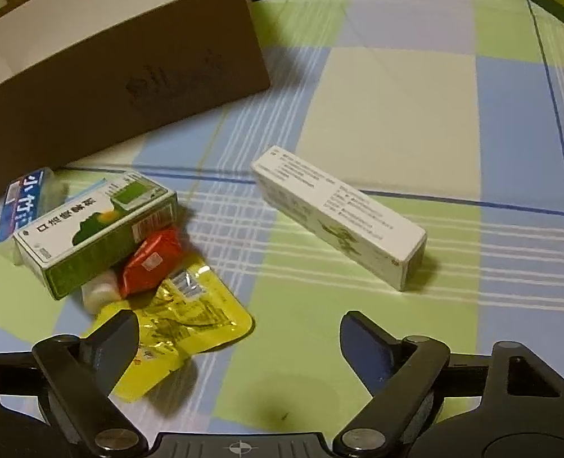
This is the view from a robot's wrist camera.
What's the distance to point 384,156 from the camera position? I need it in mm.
311 mm
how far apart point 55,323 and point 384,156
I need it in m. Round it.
0.28 m
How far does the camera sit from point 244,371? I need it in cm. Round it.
25 cm
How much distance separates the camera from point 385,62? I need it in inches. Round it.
14 in
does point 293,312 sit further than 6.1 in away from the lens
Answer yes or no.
yes
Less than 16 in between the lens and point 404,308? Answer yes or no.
yes
